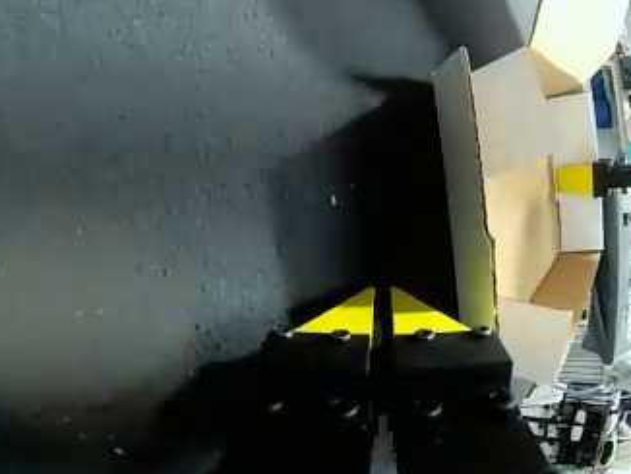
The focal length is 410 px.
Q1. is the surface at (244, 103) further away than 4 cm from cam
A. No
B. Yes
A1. B

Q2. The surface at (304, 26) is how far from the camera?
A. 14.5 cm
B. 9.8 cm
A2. B

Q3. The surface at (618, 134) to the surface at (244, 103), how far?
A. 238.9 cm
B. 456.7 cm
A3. B

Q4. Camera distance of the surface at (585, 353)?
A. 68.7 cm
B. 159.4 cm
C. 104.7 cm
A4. B

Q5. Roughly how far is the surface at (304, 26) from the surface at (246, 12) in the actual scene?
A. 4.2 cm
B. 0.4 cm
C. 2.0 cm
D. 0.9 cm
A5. C

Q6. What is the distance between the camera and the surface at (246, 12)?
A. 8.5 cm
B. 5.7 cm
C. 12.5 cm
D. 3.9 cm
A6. A

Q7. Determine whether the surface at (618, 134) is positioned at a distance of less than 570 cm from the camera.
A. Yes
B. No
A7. A

